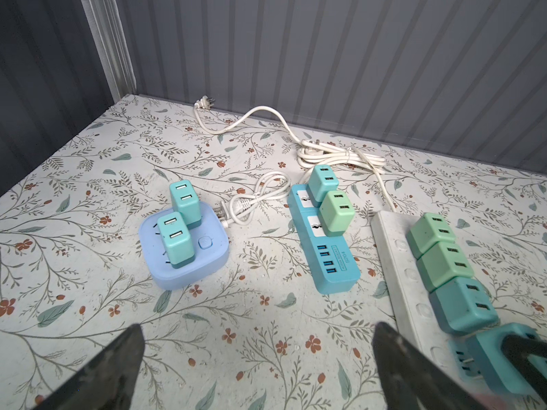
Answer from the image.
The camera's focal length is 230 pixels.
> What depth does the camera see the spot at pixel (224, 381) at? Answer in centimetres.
The spot at pixel (224, 381) sits about 22.2cm away.
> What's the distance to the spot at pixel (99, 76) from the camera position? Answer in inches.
19.5in or so.
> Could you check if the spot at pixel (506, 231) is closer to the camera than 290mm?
No.
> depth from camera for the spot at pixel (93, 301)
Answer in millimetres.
Around 244mm.
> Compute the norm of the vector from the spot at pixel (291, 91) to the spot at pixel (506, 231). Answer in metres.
Best guess: 0.482m.
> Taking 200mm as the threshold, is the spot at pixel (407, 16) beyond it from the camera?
Yes.
